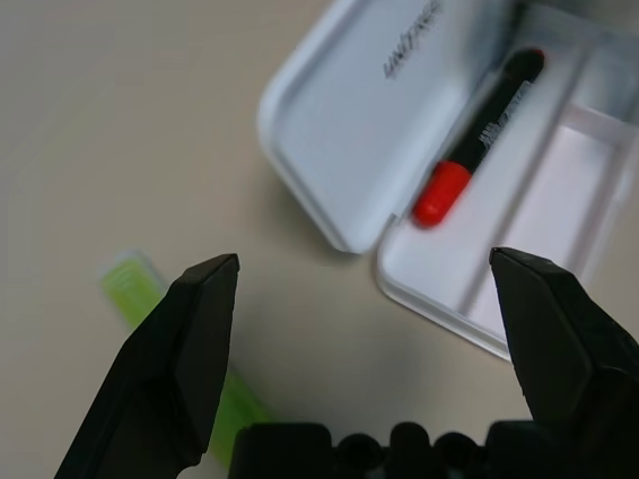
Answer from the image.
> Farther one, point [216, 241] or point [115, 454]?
point [216, 241]
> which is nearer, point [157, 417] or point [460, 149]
point [157, 417]
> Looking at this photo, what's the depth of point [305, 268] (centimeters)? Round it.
about 20 centimeters
